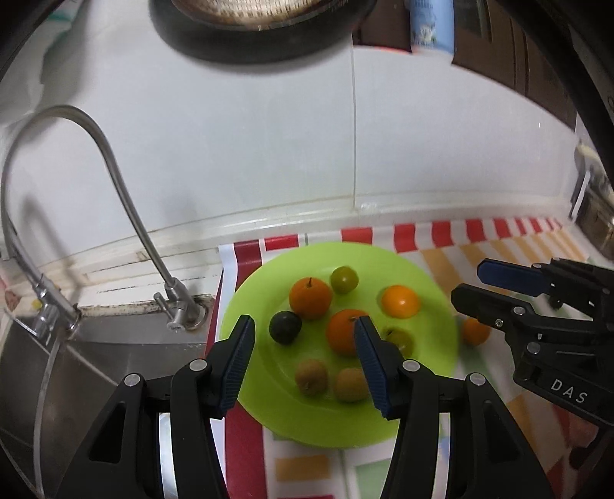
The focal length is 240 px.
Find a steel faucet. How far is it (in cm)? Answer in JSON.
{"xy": [118, 183], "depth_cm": 13.3}
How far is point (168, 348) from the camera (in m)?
0.226
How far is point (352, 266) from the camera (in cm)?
25.8
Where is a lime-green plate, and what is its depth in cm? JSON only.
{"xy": [250, 307], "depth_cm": 22.4}
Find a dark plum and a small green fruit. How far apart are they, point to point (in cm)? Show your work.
Dark plum: pixel (285, 326), depth ≈ 19.2 cm
Small green fruit: pixel (344, 279), depth ≈ 23.0 cm
Difference in the image plane ≈ 6.7 cm
Depth difference = 23.0 − 19.2 = 3.8 cm
Straight-line distance = √(difference in the image plane² + depth difference²) = √(6.7² + 3.8²) = 7.7 cm
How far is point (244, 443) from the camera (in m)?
0.140
